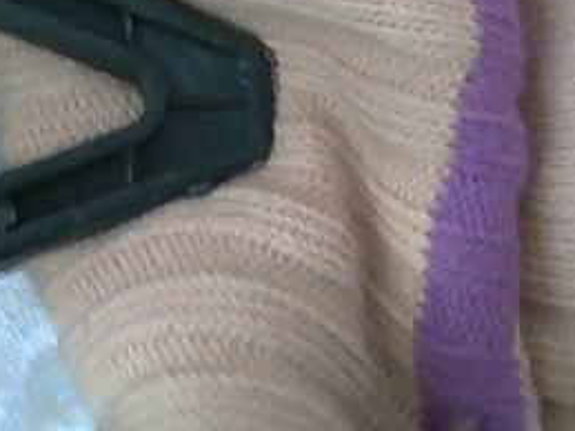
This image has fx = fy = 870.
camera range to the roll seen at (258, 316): 8.6 cm.
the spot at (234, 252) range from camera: 9.0 cm.
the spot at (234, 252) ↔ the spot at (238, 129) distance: 1.6 cm.
